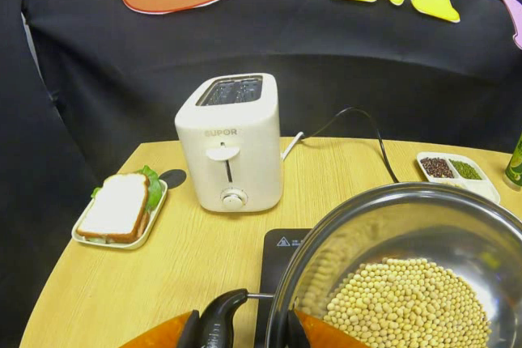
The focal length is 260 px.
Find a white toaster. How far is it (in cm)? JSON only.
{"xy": [226, 119], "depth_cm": 25.1}
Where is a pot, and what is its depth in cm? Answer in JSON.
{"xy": [405, 220], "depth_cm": 20.0}
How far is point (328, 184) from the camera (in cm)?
39.4
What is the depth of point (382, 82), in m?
0.456
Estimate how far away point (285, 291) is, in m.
0.136
